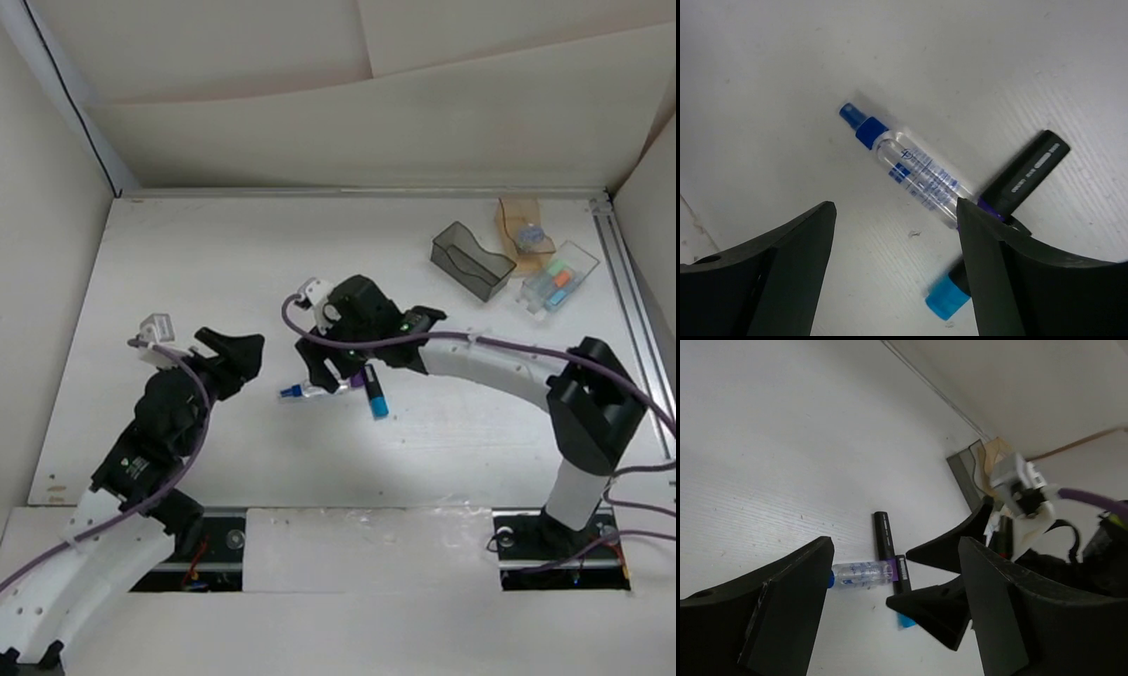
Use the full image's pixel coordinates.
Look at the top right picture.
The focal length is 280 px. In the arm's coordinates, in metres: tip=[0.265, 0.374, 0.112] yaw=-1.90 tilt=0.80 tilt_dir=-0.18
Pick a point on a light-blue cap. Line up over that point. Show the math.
Light-blue cap: pixel (949, 297)
Going straight down, the gripper lands at: (914, 185)
Error right in the image ~ 0.029 m
Error up in the image ~ -0.094 m
Image right, in the arm's axes = (cos(yaw), sin(yaw)) = (cos(-1.90), sin(-1.90)) = (-0.323, -0.946)
Image up, in the arm's axes = (-sin(yaw), cos(yaw)) = (0.946, -0.323)
Move = error right * image right + error up * image up = 0.029 * (-0.323, -0.946) + (-0.094) * (0.946, -0.323) = (-0.098, 0.003) m
Goal = tip + move = (0.265, 0.374) + (-0.098, 0.003) = (0.167, 0.377) m
Distance to move = sqrt((-0.098)**2 + 0.003**2) = 0.098 m
Lined up before moving (within 0.02 m)? 0.098 >= 0.02, so no
